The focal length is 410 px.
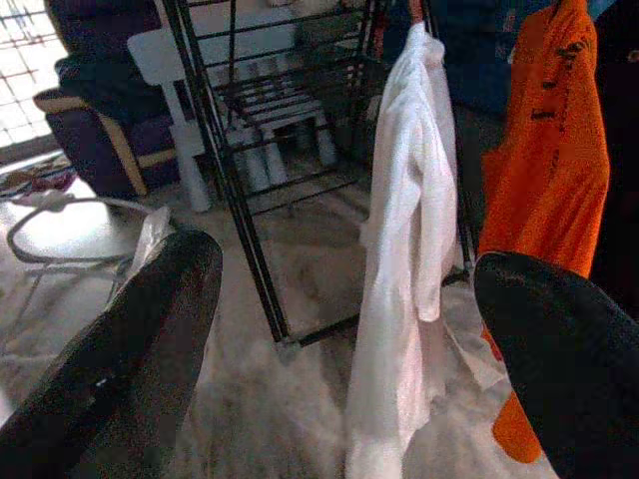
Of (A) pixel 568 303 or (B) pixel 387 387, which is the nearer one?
(A) pixel 568 303

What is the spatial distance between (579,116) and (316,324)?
73.3 cm

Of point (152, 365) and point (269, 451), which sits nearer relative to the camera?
point (152, 365)

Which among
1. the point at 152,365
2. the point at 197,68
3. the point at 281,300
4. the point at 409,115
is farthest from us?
the point at 281,300

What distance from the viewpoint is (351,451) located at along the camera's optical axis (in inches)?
19.16

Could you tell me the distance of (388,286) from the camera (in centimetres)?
39.6

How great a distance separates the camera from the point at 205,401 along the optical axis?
84.8cm

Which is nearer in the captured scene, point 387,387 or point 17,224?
point 387,387

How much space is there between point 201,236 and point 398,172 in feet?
0.866

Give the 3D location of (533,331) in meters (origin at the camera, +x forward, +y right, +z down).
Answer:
(0.078, 0.041, 0.018)

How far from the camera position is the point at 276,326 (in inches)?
33.10

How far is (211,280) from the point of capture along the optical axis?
0.092 meters

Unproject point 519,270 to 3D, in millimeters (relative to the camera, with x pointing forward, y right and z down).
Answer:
(85, 41, 7)

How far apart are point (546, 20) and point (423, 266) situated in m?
0.285

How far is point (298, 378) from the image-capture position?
86.3cm

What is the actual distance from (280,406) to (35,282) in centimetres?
87.1

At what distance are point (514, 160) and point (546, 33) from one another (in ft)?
0.415

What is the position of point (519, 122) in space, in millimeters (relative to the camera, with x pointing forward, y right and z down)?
(430, 209, -125)

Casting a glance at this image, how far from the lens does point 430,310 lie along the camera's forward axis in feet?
1.378

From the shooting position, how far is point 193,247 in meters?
0.088

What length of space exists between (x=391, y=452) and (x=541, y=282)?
454mm

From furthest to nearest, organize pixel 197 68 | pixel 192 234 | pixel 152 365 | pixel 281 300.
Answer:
pixel 281 300 > pixel 197 68 > pixel 192 234 > pixel 152 365

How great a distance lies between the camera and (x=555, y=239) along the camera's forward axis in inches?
15.28
